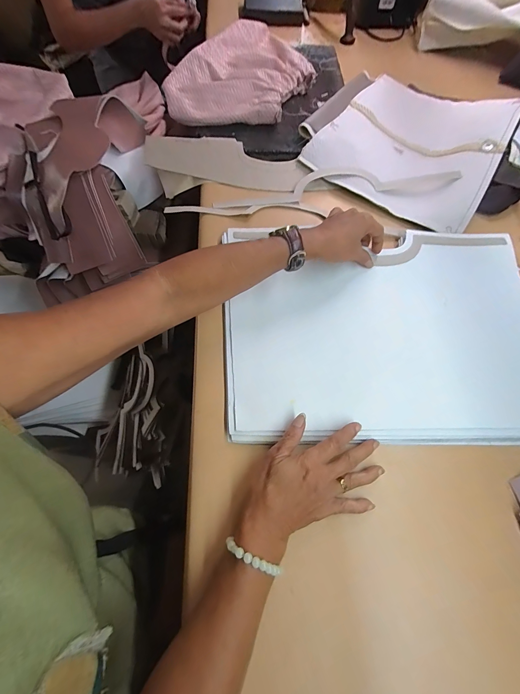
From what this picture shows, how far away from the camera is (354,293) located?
1.346 feet

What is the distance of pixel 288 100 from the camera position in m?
0.574

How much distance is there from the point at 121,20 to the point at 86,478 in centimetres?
118.5

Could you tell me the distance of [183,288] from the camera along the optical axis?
0.951 ft

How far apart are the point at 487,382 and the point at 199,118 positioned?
627mm

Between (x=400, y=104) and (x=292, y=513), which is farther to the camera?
(x=400, y=104)

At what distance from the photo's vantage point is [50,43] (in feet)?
3.642

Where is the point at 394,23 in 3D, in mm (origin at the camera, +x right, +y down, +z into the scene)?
(354, -853, 754)

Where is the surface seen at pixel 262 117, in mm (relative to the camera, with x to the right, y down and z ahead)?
(5, -418, 521)

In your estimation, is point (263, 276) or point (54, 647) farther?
point (263, 276)

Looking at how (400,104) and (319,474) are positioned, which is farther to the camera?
(400,104)

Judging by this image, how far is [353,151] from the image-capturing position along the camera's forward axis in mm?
502

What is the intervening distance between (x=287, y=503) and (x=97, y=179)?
0.621 metres

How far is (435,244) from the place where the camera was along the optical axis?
17.32 inches

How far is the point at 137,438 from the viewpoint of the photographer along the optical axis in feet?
2.244

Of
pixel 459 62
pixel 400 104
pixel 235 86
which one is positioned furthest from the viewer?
pixel 459 62

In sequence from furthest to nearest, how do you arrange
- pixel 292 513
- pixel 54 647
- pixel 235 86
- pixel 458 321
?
pixel 235 86 > pixel 458 321 > pixel 292 513 > pixel 54 647

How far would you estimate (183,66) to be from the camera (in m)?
0.546

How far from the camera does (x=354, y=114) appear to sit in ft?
1.791

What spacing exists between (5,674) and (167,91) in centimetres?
74.4

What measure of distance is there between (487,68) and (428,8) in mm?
194

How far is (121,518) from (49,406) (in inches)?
16.56

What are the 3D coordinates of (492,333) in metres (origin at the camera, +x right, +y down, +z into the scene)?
(0.316, -0.018, 0.389)
